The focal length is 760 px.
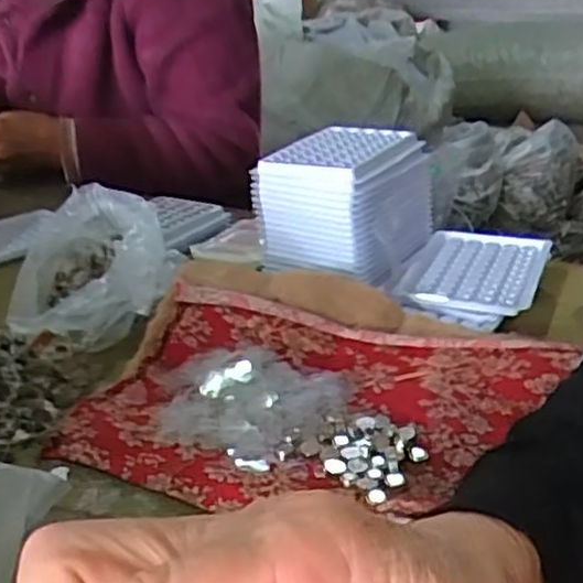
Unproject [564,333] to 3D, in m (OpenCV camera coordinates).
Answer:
(0.203, 0.031, 0.561)

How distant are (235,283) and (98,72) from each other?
734mm

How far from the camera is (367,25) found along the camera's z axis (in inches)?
82.88

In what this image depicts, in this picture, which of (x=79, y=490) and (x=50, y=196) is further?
(x=50, y=196)

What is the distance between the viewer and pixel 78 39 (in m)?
1.068

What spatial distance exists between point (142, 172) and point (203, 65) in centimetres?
16.3

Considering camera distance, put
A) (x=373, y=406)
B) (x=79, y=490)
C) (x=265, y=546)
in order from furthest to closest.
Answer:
(x=373, y=406), (x=79, y=490), (x=265, y=546)

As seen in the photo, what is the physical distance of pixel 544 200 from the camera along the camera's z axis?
166.1 cm

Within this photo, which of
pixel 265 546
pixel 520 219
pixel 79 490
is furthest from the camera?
pixel 520 219

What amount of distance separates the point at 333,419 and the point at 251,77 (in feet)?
2.230

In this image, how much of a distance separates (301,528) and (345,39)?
2.097m

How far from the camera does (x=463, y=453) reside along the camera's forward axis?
16.42 inches

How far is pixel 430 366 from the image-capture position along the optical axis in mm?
491

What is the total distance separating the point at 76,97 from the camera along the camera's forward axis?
47.89 inches

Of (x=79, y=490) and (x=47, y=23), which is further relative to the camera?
(x=47, y=23)

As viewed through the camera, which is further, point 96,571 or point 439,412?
point 439,412

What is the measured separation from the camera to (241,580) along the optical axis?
0.152 meters

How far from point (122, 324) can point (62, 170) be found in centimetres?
49.6

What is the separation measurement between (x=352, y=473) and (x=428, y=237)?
299 mm

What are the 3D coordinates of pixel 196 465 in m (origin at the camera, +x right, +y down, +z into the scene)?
(-0.051, 0.094, 0.412)

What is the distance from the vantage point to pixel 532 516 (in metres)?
0.241

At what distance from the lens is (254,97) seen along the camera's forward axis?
3.337ft

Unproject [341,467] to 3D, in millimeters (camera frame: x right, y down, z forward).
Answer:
(26, 94, 404)
